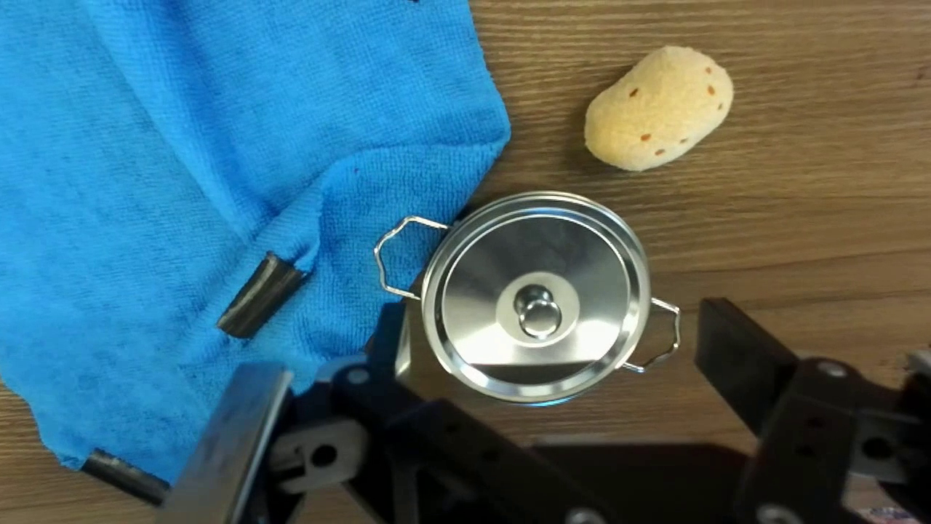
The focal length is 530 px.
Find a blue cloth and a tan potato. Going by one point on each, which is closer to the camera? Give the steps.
Blue cloth: pixel (276, 160), depth ≈ 23.3 cm
Tan potato: pixel (658, 109), depth ≈ 20.2 cm
Depths: 20.2 < 23.3
Closer to the camera: tan potato
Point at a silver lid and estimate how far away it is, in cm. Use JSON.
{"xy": [538, 240], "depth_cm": 22.6}
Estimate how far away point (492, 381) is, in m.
0.247
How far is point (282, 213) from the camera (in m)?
0.226
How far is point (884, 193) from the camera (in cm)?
25.5
